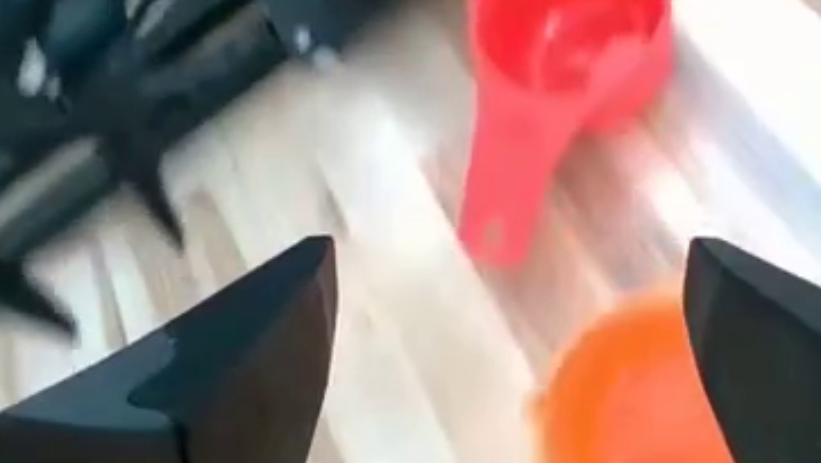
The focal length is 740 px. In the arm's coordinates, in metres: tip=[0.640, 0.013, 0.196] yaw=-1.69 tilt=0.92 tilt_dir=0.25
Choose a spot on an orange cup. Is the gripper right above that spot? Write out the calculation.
Orange cup: pixel (640, 411)
Going straight down, the gripper lands at: (692, 412)
Gap right in the picture ~ -0.017 m
Gap up in the picture ~ 0.002 m
Picture right, in the arm's axes = (cos(yaw), sin(yaw)) = (cos(-1.69), sin(-1.69)) = (-0.119, -0.993)
Picture up, in the arm's axes = (-sin(yaw), cos(yaw)) = (0.993, -0.119)
Move = gap right * picture right + gap up * picture up = -0.017 * (-0.119, -0.993) + 0.002 * (0.993, -0.119) = (0.004, 0.017) m
Goal = tip + move = (0.640, 0.013) + (0.004, 0.017) = (0.644, 0.030) m
Distance to move = sqrt(0.004**2 + 0.017**2) = 0.017 m
Lined up (within 0.02 m)? 0.017 < 0.02, so yes
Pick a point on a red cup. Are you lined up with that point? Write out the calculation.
Red cup: pixel (568, 19)
Going straight down, the gripper lands at: (692, 412)
Gap right in the picture ~ -0.026 m
Gap up in the picture ~ 0.170 m
Picture right, in the arm's axes = (cos(yaw), sin(yaw)) = (cos(-1.69), sin(-1.69)) = (-0.119, -0.993)
Picture up, in the arm's axes = (-sin(yaw), cos(yaw)) = (0.993, -0.119)
Move = gap right * picture right + gap up * picture up = -0.026 * (-0.119, -0.993) + 0.170 * (0.993, -0.119) = (0.172, 0.006) m
Goal = tip + move = (0.640, 0.013) + (0.172, 0.006) = (0.812, 0.019) m
Distance to move = sqrt(0.172**2 + 0.006**2) = 0.172 m
Lined up (within 0.02 m)? 0.172 >= 0.02, so no
